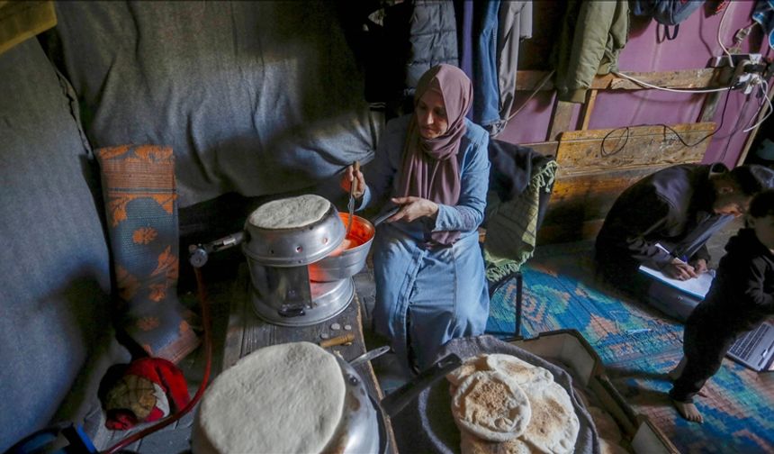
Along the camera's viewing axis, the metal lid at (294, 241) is 1.46 metres out.
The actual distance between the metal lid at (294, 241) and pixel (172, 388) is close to 1.26 metres.
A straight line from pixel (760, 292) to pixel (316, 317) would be 2.14 metres long.
